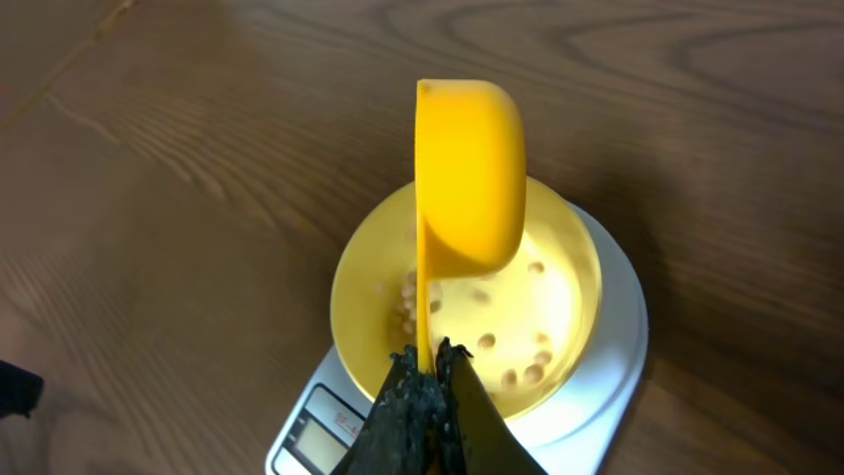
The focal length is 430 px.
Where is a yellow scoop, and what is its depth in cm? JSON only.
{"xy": [470, 137], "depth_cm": 10.3}
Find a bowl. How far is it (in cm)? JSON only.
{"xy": [520, 314], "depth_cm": 20.7}
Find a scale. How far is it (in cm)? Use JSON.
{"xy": [563, 430], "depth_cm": 18.8}
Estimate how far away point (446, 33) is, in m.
0.395
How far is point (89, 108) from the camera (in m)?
0.564
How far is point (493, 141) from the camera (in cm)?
10.3
